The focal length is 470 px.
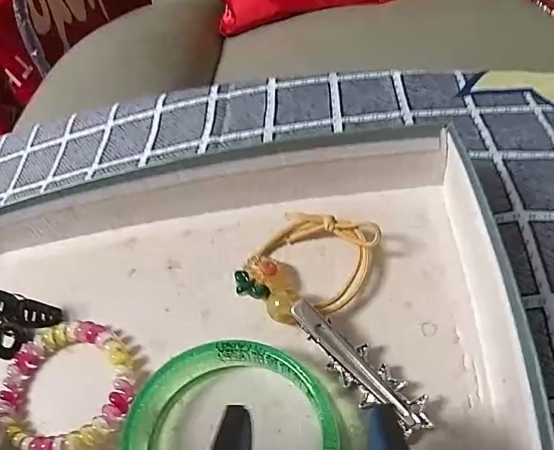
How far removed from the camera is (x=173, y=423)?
15.4cm

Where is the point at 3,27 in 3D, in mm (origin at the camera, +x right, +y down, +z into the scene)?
(-452, -348, 627)

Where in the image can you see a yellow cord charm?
(278, 302)

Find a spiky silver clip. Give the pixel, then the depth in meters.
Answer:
[371,378], 0.147 meters

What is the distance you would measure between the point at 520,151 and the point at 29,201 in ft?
0.83

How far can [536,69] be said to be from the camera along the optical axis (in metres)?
0.40

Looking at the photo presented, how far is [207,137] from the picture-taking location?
0.27 m

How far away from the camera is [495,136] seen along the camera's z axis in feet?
0.74

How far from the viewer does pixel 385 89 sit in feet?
0.88

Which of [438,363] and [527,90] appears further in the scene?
[527,90]

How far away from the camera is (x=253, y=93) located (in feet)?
0.96

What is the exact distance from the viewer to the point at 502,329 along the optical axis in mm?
134

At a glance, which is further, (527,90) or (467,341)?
(527,90)

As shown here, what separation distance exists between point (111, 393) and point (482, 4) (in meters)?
0.59

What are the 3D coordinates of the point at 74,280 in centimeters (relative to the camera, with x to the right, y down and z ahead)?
(-10.1, 2.5, 21.4)

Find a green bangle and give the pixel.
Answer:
(229, 351)

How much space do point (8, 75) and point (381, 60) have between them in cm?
57.6

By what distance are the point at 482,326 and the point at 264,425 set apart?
0.09 metres

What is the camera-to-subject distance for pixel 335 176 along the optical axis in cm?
20.4

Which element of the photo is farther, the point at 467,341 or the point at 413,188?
the point at 413,188
